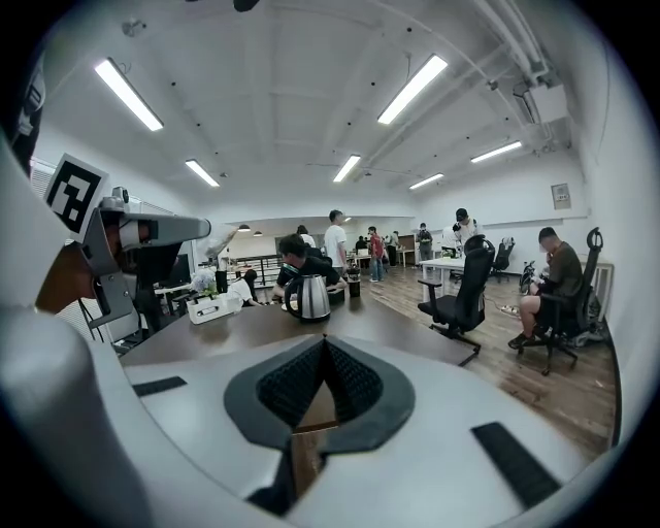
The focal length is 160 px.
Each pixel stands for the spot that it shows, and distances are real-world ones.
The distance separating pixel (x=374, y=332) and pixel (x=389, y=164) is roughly 4.83 meters.
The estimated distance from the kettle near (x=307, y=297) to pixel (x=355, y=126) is 3.60 meters.
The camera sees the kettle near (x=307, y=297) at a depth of 0.68 meters.
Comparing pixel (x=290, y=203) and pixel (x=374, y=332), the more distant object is pixel (x=290, y=203).
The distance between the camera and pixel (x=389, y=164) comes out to 3.93 meters.
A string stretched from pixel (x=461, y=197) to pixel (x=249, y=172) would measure 6.47 meters.
